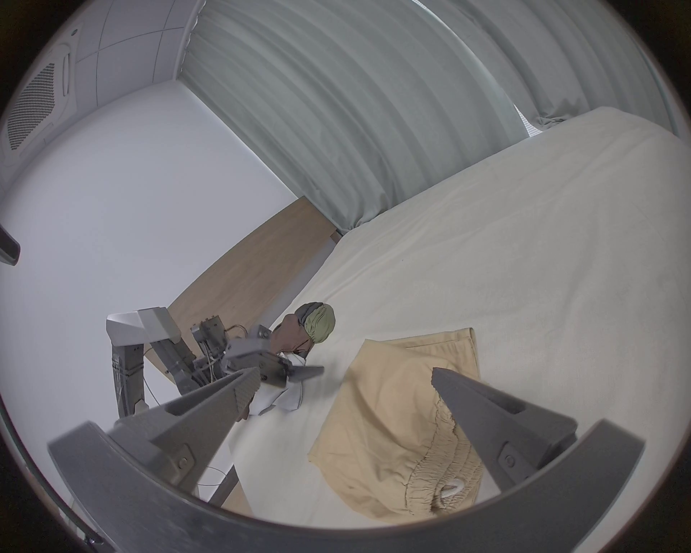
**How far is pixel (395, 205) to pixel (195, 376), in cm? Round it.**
131 cm.

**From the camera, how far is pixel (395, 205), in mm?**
1198 mm.

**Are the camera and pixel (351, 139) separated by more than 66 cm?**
Yes.

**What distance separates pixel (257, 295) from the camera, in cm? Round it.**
102 cm.

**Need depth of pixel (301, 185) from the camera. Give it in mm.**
1367 mm.

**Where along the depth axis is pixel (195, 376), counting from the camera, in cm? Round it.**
26 cm.

